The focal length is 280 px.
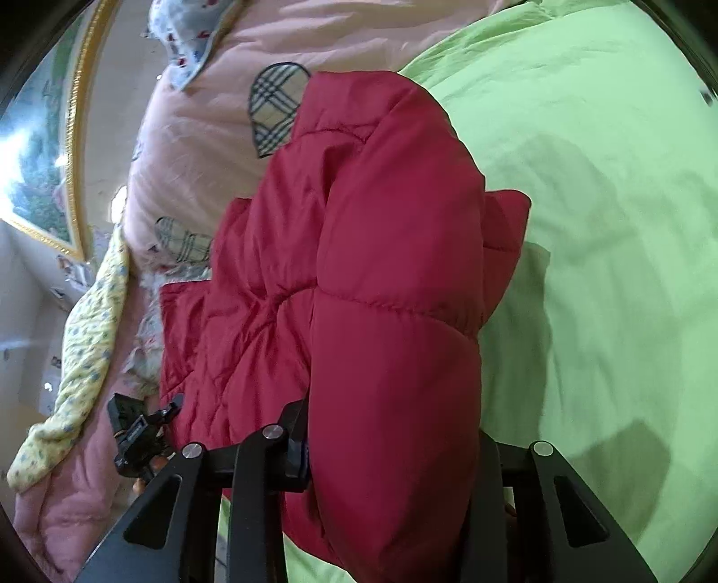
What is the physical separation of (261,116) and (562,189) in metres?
0.416

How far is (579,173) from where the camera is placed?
0.123 meters

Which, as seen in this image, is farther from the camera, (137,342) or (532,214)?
(137,342)

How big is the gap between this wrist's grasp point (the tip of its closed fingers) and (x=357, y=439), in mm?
69

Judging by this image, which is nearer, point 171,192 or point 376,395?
point 376,395

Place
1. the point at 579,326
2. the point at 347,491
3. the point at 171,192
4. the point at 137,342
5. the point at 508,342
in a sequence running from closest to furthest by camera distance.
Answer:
the point at 347,491, the point at 579,326, the point at 508,342, the point at 171,192, the point at 137,342

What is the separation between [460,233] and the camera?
70 mm

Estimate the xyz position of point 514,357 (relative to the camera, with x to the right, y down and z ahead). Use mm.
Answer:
(84, 28, 138)

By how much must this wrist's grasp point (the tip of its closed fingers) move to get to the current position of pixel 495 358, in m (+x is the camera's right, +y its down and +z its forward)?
(0.075, -0.007, 0.018)

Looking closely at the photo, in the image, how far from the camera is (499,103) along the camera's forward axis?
0.181m

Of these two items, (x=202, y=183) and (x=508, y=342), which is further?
(x=202, y=183)

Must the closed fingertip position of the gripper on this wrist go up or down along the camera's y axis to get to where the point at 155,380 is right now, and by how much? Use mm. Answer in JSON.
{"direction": "down", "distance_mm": 165}

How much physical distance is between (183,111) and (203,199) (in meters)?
0.200

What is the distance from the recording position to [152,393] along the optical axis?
0.589 m

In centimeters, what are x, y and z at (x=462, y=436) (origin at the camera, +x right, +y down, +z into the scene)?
(2.4, 3.2, 6.0)

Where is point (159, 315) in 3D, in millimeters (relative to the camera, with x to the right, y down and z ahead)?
(-576, 22, 624)

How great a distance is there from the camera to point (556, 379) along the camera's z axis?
4.49 inches

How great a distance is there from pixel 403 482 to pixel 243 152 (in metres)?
0.504

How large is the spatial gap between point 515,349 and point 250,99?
456 mm

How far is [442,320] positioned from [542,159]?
0.570 ft

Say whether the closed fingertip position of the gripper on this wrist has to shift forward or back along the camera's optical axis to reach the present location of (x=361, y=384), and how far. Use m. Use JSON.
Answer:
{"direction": "back", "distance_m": 0.064}

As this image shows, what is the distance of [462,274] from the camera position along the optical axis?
6.8 centimetres

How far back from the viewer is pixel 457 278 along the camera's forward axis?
6.7 cm

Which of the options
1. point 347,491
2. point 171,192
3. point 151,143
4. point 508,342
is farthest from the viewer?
point 171,192

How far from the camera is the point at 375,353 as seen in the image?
6.5 cm

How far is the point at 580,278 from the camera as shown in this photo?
117 millimetres

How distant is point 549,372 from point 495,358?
0.036m
